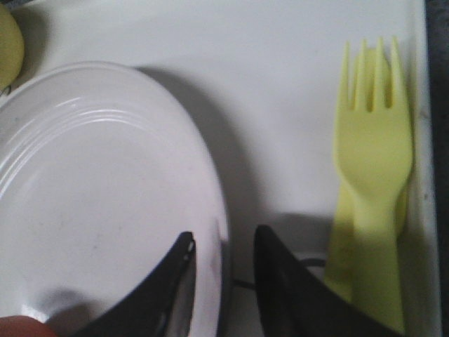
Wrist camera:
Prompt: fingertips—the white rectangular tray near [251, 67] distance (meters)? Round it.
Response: Close to 0.09 m.

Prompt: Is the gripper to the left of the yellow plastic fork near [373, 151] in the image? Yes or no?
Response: yes

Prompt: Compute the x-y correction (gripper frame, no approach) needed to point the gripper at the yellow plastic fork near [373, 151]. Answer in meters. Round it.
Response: The gripper should go 0.05 m right and 0.03 m up.

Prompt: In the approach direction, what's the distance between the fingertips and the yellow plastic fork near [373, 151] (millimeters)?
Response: About 11 mm.

